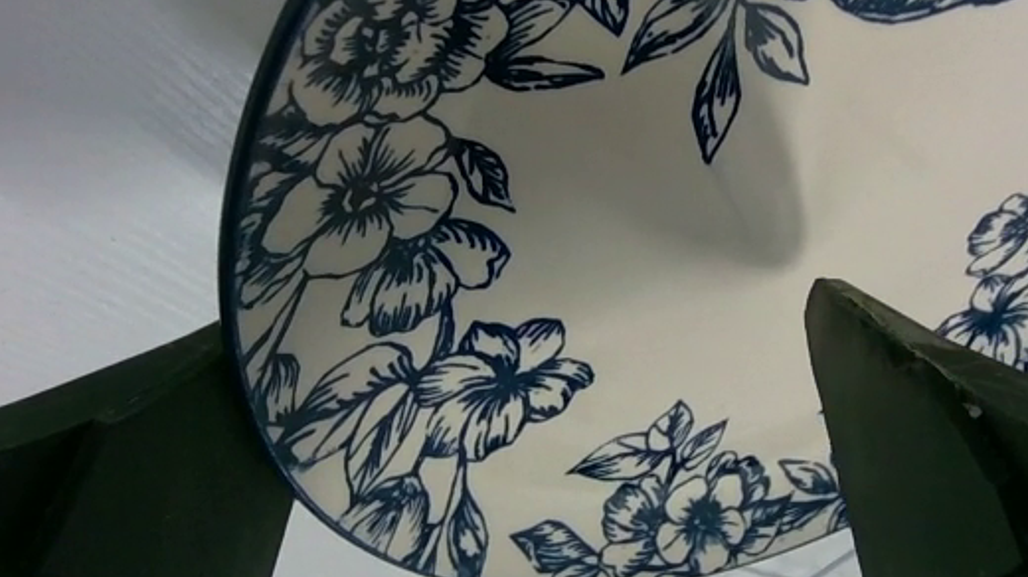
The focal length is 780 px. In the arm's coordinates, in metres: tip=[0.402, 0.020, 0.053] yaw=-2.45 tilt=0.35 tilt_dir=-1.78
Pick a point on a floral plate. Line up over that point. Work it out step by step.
Floral plate: pixel (683, 22)
Going straight down, the gripper lands at: (567, 295)
Gap right in the image: about 0.019 m
Gap up in the image: about 0.056 m
Image right, in the arm's axes = (cos(yaw), sin(yaw)) = (cos(-2.45), sin(-2.45)) = (-0.770, -0.638)
Image up, in the arm's axes = (-sin(yaw), cos(yaw)) = (0.638, -0.770)
Move = gap right * image right + gap up * image up = 0.019 * (-0.770, -0.638) + 0.056 * (0.638, -0.770) = (0.021, -0.055) m
Goal = tip + move = (0.402, 0.020) + (0.021, -0.055) = (0.423, -0.035) m
Distance to move = sqrt(0.021^2 + (-0.055)^2) = 0.059 m
Lined up already (within 0.02 m)? 0.059 >= 0.02, so no
